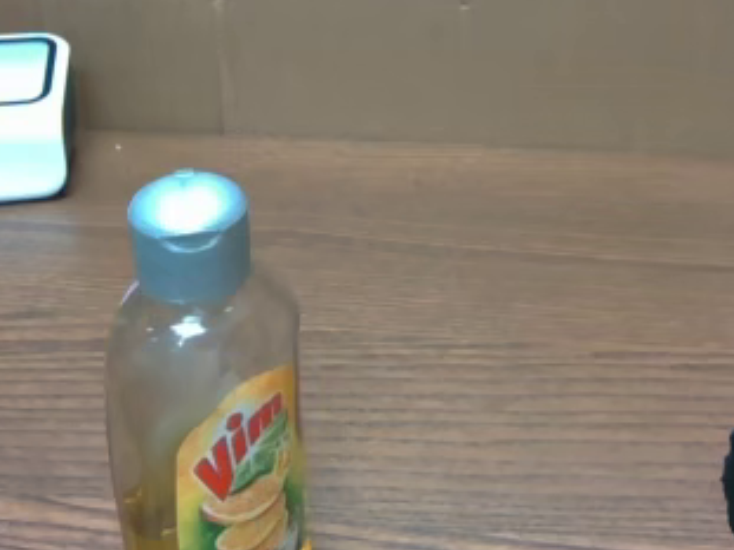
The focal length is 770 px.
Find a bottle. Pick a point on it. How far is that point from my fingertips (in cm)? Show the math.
Where the fingertips would meet: at (359, 450), depth: about 9.5 cm
Bottle: at (204, 350), depth: about 20.4 cm
Ahead = object depth - fingertip depth = 20.4 - 9.5 = 10.9 cm
Right of the fingertips: about -4.2 cm
Down from the fingertips: about 1.4 cm
Straight-line distance = sqrt(ahead^2 + right^2 + down^2) = sqrt(10.9^2 + (-4.2)^2 + 1.4^2) = 11.8 cm
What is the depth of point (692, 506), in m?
0.31
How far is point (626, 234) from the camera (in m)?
0.50
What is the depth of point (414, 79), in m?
0.61
